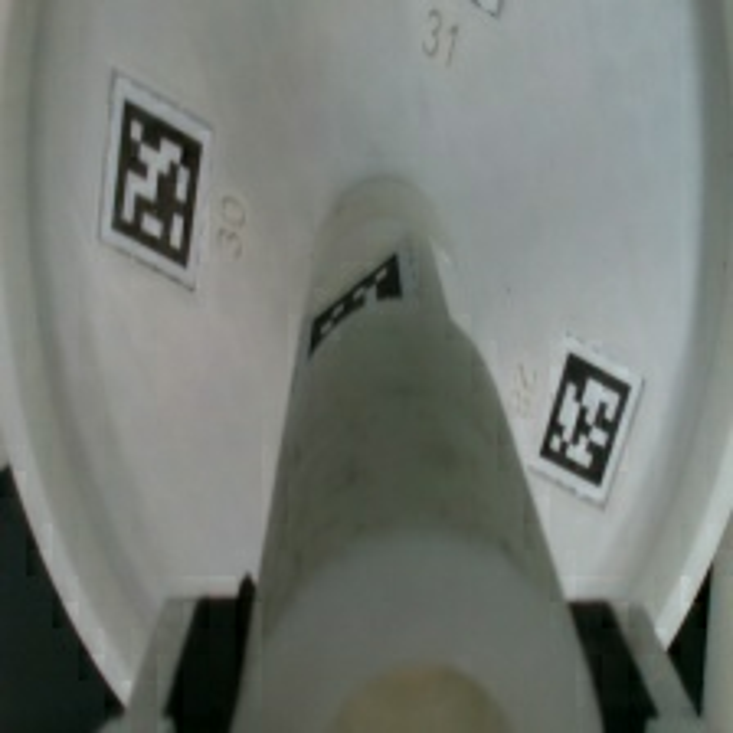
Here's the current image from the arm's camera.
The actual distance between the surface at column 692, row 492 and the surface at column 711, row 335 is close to 26 mm.
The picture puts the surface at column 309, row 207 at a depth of 146 mm.
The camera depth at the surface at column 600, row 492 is 164 mm.
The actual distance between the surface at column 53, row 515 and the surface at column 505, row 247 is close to 139 mm.
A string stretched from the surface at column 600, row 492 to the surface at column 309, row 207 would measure 103 mm.
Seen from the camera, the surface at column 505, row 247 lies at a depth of 148 mm.
